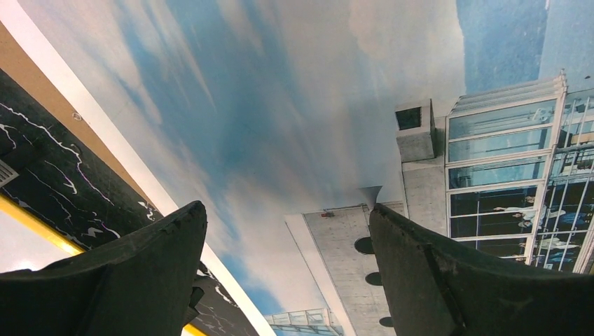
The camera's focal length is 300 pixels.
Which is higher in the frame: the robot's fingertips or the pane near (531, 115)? the pane near (531, 115)
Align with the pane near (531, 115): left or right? right
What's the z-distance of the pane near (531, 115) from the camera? ~0.111 metres
